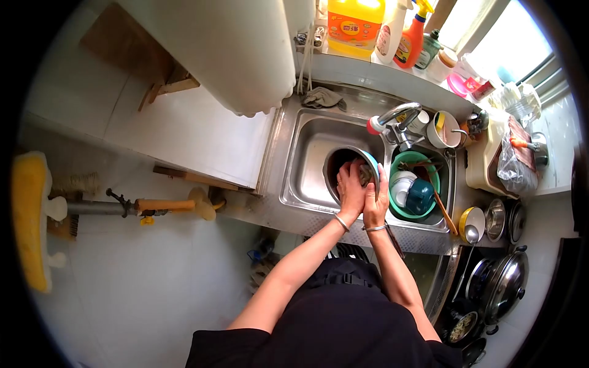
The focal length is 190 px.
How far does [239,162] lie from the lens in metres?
0.492

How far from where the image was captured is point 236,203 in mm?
732

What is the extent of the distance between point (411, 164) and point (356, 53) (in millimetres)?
537

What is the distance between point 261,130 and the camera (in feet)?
1.822

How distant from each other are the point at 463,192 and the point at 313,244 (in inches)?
27.10

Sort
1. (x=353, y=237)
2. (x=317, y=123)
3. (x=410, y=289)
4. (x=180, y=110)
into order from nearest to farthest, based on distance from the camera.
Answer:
(x=180, y=110) < (x=410, y=289) < (x=353, y=237) < (x=317, y=123)

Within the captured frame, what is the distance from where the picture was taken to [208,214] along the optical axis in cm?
43.0

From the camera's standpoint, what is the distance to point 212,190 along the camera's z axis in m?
0.627

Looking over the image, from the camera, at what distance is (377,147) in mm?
688

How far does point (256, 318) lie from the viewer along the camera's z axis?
0.233m

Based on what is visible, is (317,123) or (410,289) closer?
(410,289)

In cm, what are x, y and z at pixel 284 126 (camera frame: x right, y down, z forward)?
(-5.7, -22.9, 67.6)

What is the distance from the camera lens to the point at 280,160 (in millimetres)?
666

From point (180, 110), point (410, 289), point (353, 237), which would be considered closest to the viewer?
point (180, 110)

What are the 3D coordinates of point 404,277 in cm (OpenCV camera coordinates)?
(22.8, 19.6, 33.4)

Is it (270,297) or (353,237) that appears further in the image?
(353,237)

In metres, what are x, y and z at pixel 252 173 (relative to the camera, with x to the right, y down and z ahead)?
(-0.141, -0.046, 0.549)

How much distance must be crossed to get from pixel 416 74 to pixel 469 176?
1.542ft

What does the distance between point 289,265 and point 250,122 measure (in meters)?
0.392

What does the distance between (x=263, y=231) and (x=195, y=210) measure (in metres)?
0.992

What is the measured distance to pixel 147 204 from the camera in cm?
25.6

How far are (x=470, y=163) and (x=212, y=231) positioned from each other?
1.090 m
